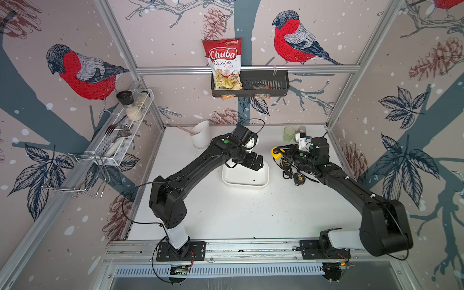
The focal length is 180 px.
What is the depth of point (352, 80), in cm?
99.5
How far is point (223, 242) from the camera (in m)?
0.780
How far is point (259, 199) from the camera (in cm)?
89.8
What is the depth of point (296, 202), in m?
0.885
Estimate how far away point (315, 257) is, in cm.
72.8
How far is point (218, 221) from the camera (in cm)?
83.3
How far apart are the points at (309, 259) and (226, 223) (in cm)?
37.7
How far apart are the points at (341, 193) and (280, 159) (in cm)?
47.5
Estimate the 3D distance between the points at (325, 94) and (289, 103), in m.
0.224
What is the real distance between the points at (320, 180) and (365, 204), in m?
0.193
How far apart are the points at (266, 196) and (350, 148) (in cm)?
60.7
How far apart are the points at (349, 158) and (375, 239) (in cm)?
74.5
